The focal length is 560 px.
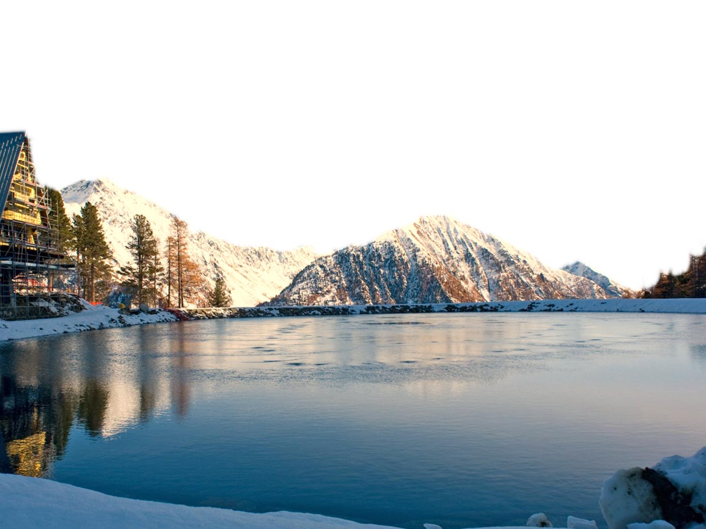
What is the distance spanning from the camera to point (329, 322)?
73566 millimetres

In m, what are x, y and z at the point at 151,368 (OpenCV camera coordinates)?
(-8.88, 4.57, 24.55)

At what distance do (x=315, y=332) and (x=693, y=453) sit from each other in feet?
137

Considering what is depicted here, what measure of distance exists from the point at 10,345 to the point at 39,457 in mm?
30501

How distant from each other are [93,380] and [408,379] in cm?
1157

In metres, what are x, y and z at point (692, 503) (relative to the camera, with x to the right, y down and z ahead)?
(4.15, 2.93, 7.00)

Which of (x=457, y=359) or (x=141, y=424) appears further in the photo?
(x=457, y=359)

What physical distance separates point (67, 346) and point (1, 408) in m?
22.2

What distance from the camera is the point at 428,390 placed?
1783 centimetres

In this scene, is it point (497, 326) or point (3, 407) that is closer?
point (3, 407)

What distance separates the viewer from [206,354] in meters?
30.5

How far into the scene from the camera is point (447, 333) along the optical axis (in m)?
45.6

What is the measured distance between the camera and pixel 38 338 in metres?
43.0

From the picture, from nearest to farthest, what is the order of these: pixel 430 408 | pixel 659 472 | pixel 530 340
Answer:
pixel 659 472 → pixel 430 408 → pixel 530 340

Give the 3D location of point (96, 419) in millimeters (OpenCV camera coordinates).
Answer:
(-6358, 3851, 13751)

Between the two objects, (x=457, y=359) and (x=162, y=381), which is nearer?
(x=162, y=381)

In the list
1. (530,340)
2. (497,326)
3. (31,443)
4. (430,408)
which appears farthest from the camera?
(497,326)

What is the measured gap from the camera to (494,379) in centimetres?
1998

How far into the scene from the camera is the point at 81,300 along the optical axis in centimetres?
6821

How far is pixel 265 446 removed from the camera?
37.1 ft

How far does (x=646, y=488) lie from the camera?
6.94 metres

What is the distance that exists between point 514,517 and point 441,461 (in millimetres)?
2652

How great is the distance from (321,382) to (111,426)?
312 inches
